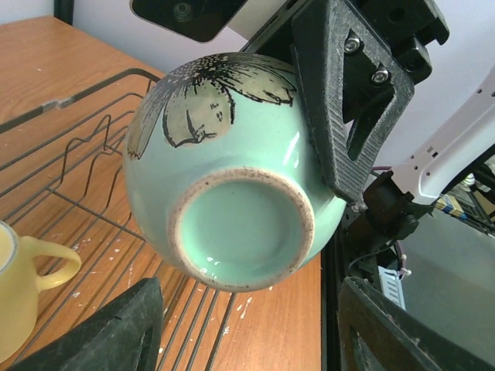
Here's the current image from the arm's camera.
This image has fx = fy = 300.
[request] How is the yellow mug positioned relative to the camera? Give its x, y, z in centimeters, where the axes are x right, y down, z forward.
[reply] (-15.3, 6.8, 20.4)
